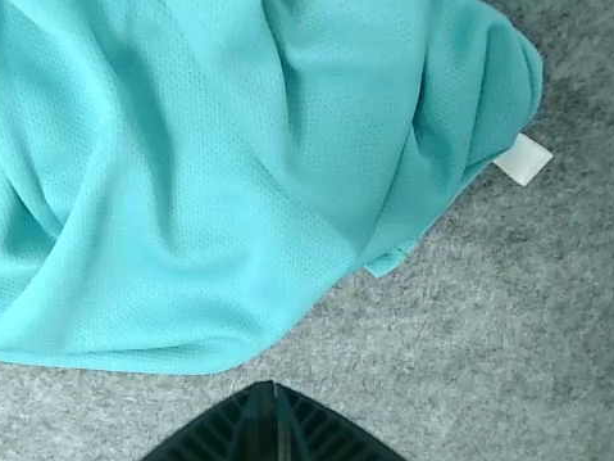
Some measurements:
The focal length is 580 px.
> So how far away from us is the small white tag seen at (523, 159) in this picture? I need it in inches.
Roughly 7 inches.
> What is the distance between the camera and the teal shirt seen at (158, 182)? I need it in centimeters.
Roughly 16 centimeters.
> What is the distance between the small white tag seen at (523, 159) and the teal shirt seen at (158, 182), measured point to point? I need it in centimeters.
Roughly 11 centimeters.
